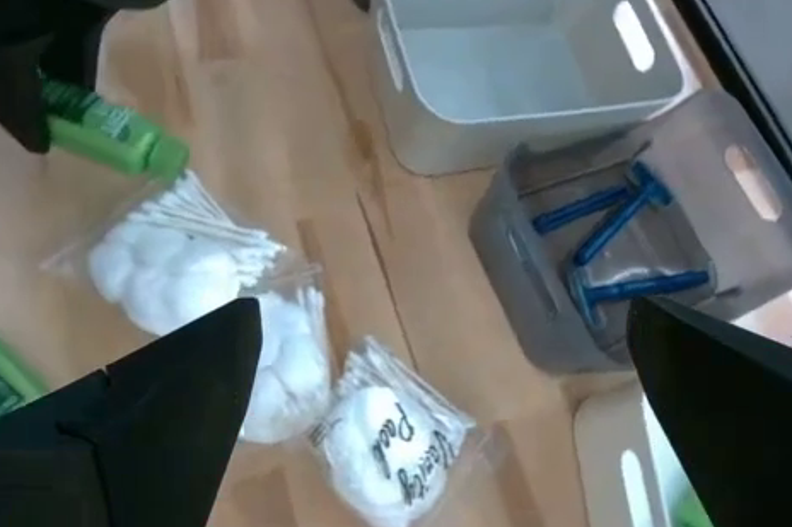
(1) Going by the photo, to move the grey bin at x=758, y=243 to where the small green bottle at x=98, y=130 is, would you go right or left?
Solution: left
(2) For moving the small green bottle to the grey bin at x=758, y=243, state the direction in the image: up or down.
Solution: down
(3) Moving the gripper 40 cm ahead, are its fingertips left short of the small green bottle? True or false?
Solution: false
